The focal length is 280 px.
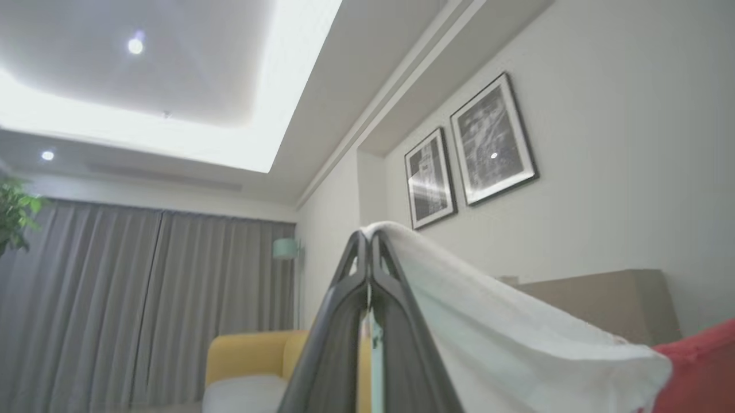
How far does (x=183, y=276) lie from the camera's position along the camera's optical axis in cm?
314.9

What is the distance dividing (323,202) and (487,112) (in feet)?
6.29

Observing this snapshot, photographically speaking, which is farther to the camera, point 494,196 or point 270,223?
point 270,223

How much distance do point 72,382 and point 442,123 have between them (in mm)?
3953

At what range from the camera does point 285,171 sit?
309.9 cm

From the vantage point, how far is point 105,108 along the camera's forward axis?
7.512 feet

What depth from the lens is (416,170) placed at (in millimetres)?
1980

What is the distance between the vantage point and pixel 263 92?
2219 mm

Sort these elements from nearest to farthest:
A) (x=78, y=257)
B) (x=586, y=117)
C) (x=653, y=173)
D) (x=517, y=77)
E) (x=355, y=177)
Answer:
(x=653, y=173), (x=586, y=117), (x=517, y=77), (x=355, y=177), (x=78, y=257)

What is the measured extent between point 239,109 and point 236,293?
84.80 inches

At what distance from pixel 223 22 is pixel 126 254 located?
2.67 m

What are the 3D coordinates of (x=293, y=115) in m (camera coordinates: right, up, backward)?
(-0.593, 0.832, -2.240)

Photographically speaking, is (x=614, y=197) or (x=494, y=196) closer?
(x=614, y=197)

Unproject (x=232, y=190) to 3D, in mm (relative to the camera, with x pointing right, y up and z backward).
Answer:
(-1684, 362, -3501)

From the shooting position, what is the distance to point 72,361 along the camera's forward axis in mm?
2481

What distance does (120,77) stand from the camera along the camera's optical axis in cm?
200.8

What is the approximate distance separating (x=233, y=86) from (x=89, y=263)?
243.4 centimetres

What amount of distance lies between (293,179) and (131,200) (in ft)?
5.88

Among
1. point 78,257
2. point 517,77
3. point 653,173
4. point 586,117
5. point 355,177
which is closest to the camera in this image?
point 653,173

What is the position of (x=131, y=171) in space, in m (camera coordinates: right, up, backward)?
(-2.544, 0.517, -2.947)

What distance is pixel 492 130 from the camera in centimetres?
144.6

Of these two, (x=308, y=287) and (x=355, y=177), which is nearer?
(x=355, y=177)

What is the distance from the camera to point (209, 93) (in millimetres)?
2211
